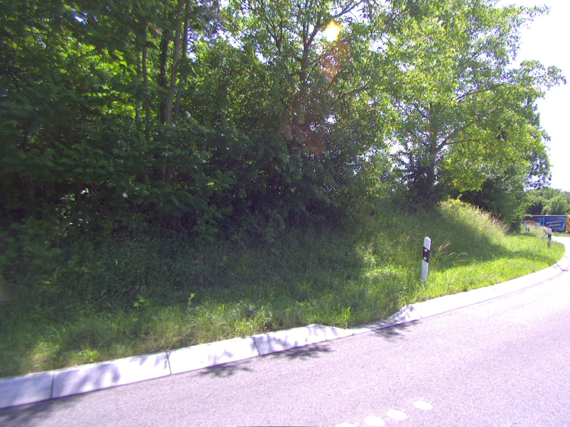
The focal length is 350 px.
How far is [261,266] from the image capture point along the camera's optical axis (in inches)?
327

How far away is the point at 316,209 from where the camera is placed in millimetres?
11623

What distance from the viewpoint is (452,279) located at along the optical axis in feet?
25.2

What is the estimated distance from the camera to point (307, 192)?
9486 mm

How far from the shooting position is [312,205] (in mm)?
12799

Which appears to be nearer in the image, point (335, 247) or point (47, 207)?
point (47, 207)

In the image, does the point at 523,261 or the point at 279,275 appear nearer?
the point at 279,275

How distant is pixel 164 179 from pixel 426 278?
6.24 metres

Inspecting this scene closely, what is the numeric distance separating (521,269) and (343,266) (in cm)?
484

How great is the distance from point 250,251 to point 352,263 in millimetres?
2863

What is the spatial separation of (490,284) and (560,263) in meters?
6.96

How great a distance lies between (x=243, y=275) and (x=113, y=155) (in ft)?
11.5

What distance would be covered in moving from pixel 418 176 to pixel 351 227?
23.8ft

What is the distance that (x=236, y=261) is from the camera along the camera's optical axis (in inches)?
315

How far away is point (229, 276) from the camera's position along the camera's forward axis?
24.7ft

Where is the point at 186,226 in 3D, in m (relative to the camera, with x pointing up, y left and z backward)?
(-0.31, 2.36, -8.41)

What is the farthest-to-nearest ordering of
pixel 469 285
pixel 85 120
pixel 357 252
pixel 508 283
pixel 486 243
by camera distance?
pixel 486 243, pixel 357 252, pixel 508 283, pixel 469 285, pixel 85 120

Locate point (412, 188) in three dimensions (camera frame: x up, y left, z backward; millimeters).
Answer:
(1121, -5938, -16401)

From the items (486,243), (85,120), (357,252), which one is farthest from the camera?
(486,243)

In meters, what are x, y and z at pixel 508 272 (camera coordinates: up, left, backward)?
(-1.42, -5.64, -8.92)

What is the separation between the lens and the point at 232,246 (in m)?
8.37

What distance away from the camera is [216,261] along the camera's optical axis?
25.5 ft
